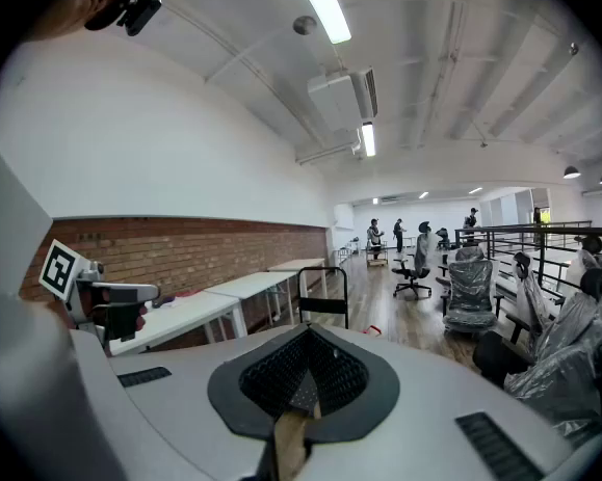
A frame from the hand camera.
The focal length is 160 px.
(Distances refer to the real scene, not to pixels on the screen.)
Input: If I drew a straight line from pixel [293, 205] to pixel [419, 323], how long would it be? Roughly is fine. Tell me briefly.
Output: Somewhere around 2.6m.
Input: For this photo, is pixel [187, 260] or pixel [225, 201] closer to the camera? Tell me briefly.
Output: Pixel [187, 260] is nearer the lens.
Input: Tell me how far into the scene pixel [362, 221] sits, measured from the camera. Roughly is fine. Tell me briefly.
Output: It's 5.7m away.
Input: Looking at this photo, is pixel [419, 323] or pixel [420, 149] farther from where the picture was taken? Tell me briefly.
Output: pixel [420, 149]
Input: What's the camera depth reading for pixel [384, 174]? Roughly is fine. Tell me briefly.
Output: It's 3.8m away.
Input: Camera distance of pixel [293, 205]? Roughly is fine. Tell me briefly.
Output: Pixel [293, 205] sits about 2.8m away.
